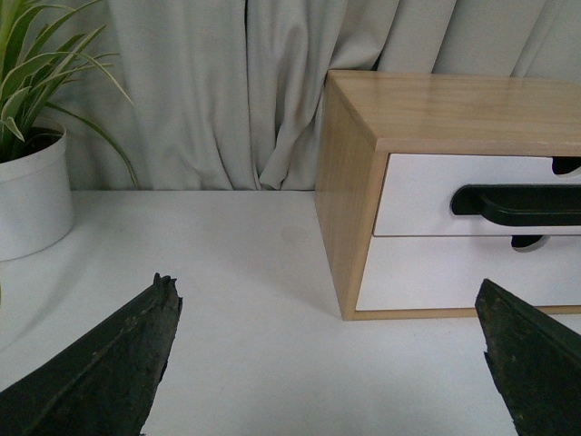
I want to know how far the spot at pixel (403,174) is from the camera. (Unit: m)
Estimated at 0.292 metres.
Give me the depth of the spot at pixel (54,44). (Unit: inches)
That's 17.6 inches.
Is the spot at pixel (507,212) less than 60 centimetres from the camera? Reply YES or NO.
YES
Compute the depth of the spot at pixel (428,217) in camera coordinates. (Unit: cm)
Estimated at 31.7 centimetres.
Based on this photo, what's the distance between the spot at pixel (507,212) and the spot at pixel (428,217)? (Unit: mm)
Looks like 60 millimetres.
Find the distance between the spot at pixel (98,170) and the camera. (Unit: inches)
Estimated at 22.8 inches.
